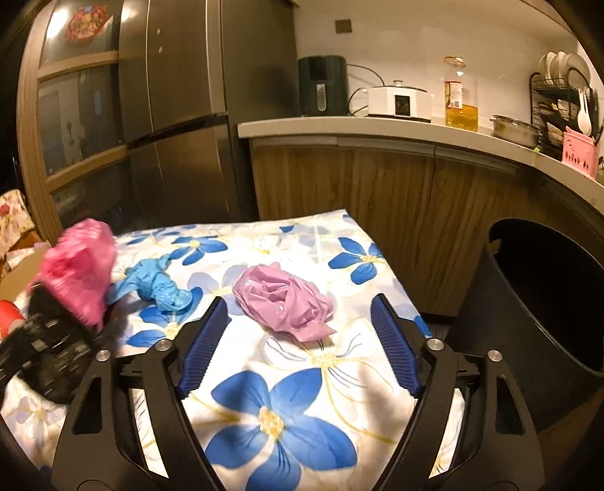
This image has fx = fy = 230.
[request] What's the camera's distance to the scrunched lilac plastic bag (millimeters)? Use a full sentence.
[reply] The camera's distance to the scrunched lilac plastic bag comes out to 178 mm.
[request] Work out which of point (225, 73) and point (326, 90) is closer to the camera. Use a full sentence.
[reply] Between point (225, 73) and point (326, 90), the one that comes first in depth is point (225, 73).
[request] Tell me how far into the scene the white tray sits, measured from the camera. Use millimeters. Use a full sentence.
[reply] This photo doesn't show any white tray.
